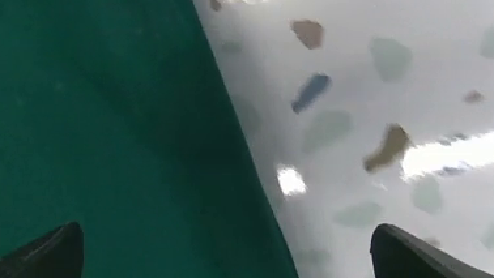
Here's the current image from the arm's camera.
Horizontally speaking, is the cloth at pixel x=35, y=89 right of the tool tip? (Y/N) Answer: N.
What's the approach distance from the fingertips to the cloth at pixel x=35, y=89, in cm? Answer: 6.2
